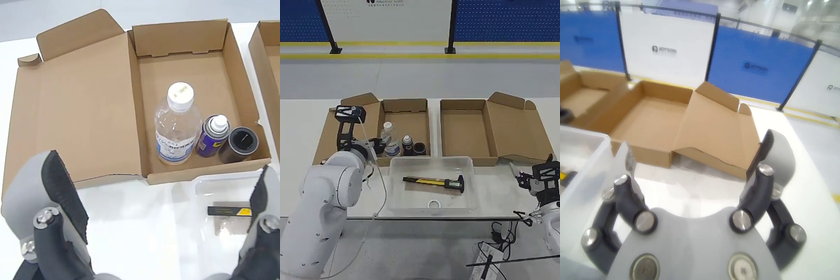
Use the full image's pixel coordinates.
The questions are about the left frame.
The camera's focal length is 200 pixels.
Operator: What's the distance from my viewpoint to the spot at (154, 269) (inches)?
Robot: around 12.7 in
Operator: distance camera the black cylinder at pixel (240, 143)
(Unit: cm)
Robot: around 33.8 cm
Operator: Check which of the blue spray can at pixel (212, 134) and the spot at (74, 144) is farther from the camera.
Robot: the spot at (74, 144)
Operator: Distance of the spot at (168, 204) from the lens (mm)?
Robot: around 361 mm
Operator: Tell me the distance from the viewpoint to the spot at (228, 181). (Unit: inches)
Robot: around 14.1 in
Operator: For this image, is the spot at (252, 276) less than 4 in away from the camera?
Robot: yes
